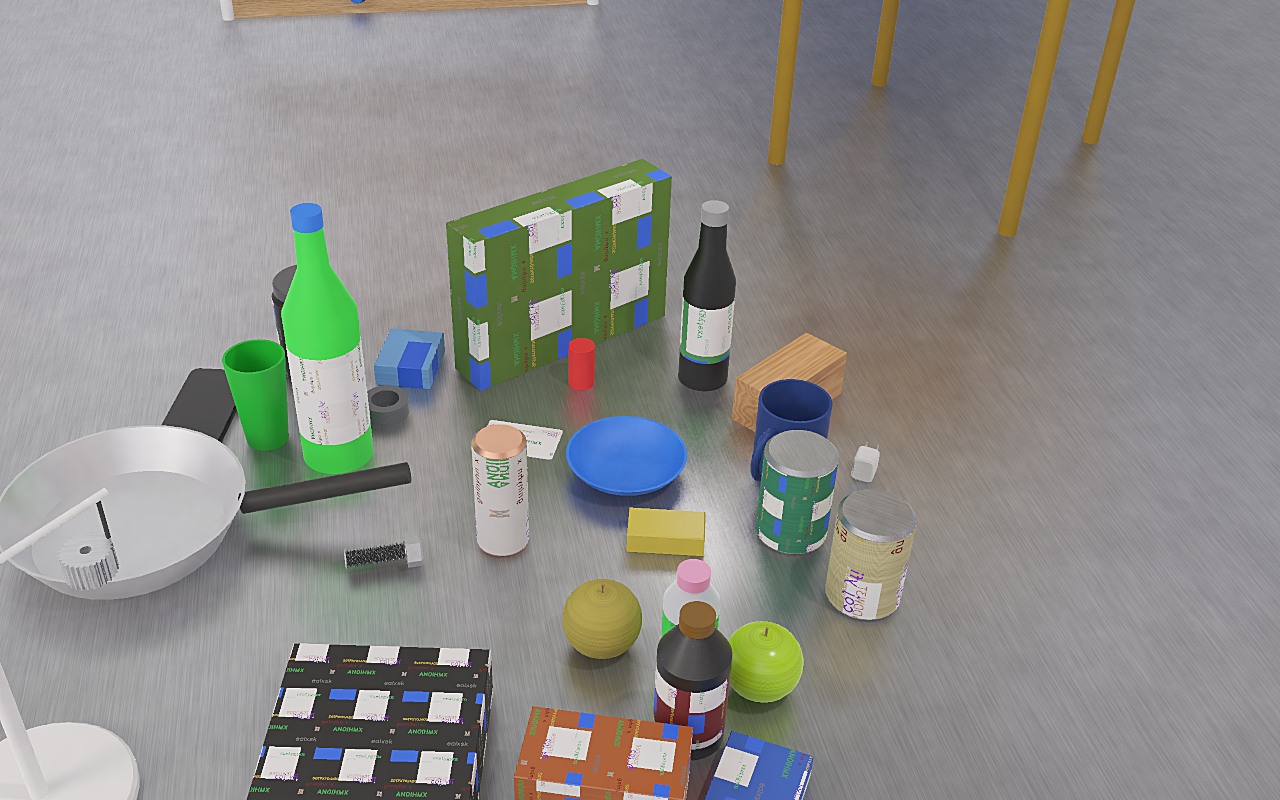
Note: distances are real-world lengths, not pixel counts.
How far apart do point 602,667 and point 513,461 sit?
21.1 cm

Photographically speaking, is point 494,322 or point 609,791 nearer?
point 609,791

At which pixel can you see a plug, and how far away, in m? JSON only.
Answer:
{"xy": [865, 463], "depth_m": 1.424}

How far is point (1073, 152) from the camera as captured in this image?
2.12m

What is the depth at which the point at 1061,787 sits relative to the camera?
1.12 m

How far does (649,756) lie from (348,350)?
0.54 metres

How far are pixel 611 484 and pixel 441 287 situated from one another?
1.508ft

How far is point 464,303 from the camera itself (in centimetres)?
150.2

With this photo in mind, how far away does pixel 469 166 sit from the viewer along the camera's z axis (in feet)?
6.61

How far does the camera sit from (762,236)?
1870mm

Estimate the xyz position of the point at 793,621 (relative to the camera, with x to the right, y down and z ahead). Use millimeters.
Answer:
(148, 214, 1268)

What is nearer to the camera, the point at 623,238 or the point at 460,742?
the point at 460,742

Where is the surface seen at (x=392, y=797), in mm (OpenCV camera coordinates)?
(-193, 310, 1026)

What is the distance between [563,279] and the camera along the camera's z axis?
1.55m

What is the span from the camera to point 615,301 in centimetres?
162.1

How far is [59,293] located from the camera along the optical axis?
5.554ft

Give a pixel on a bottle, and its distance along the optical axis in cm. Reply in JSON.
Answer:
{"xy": [325, 355], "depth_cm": 133.1}

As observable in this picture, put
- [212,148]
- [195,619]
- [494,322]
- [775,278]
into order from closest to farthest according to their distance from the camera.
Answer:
[195,619] → [494,322] → [775,278] → [212,148]

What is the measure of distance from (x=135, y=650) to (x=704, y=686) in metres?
0.54
